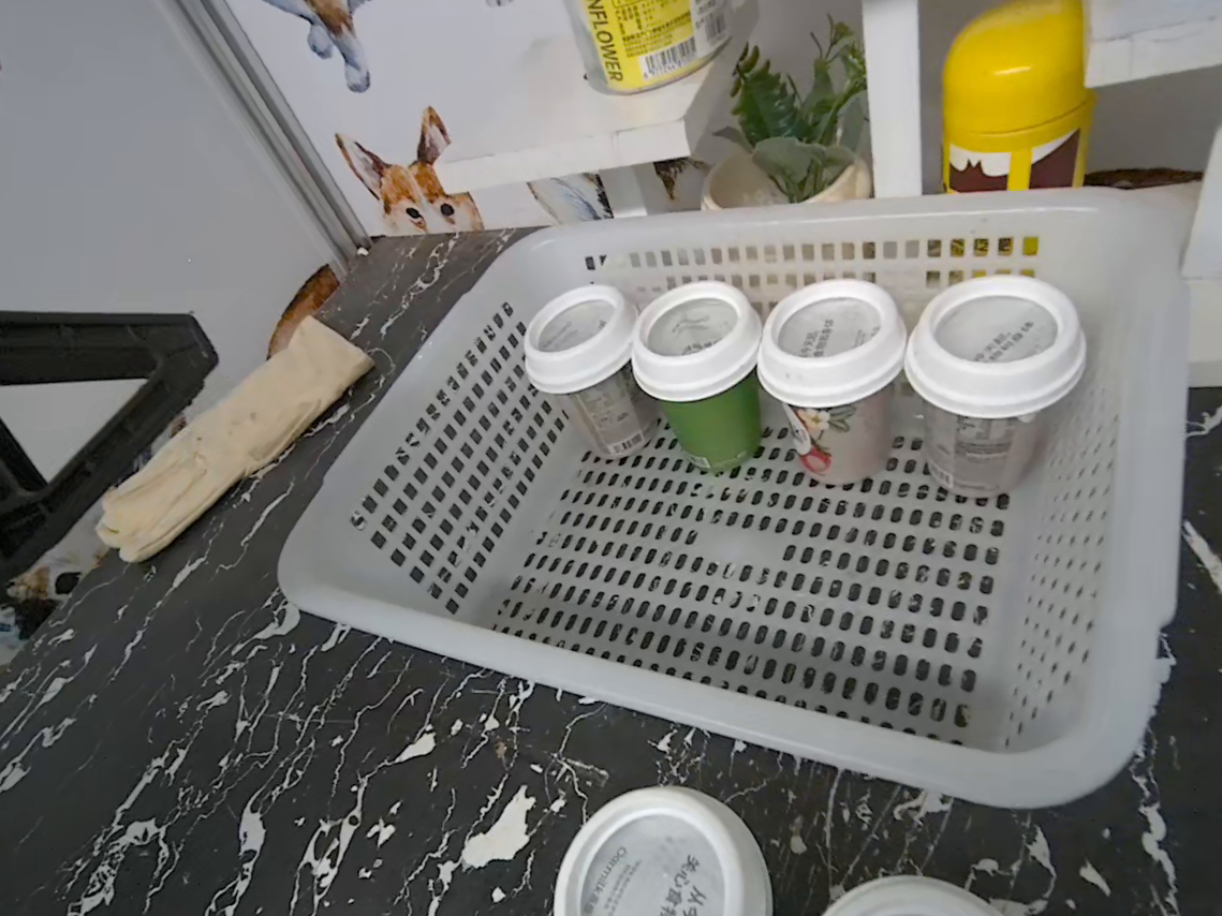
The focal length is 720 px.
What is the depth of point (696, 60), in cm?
36.0
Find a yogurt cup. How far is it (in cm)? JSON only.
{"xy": [661, 874], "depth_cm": 23.7}
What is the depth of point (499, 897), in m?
0.323
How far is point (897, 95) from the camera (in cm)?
36.0
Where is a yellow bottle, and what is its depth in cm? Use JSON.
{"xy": [1018, 102], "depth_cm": 34.9}
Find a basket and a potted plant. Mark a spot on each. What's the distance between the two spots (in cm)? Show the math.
Basket: at (889, 629), depth ≈ 34.1 cm
Potted plant: at (797, 133), depth ≈ 42.4 cm
Offset in the image plane ≈ 26.7 cm
Depth offset = 42.4 - 34.1 = 8.3 cm
Distance = √(offset in the image plane² + depth offset²) = √(26.7² + 8.3²) = 28.0 cm
